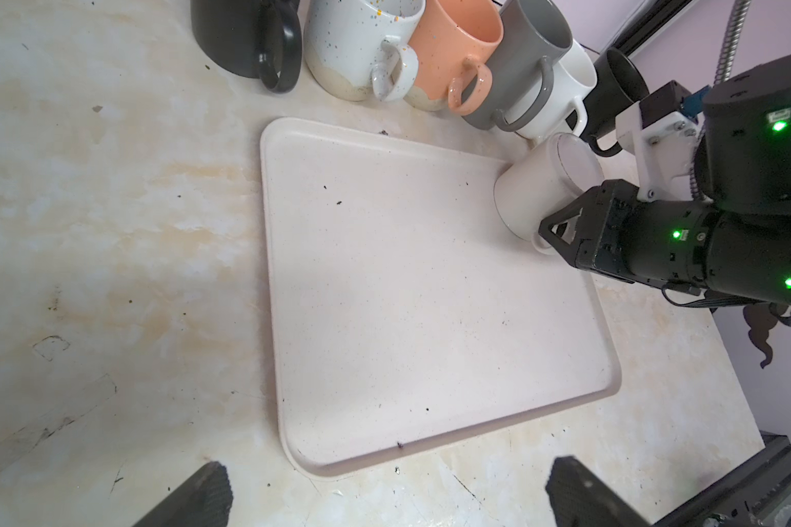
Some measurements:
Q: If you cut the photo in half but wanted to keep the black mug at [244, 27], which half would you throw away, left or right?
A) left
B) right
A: B) right
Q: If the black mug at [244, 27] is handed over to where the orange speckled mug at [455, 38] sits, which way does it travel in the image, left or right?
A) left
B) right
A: B) right
